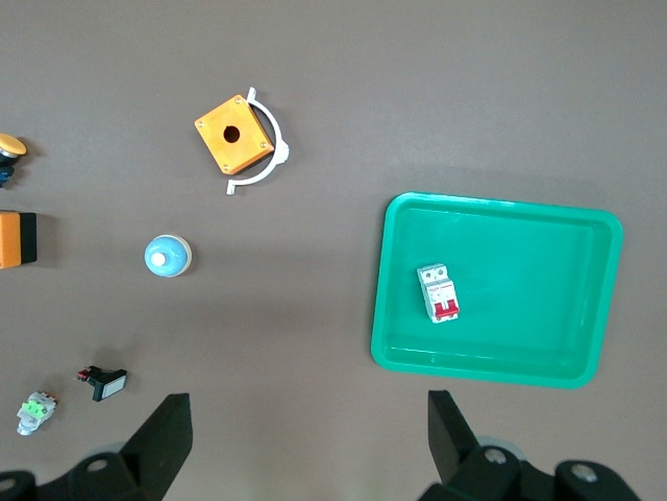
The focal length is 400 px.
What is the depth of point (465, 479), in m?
0.10
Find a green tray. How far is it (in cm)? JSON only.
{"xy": [532, 266], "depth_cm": 58.6}
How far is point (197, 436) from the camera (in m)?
0.65
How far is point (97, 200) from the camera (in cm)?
60.0
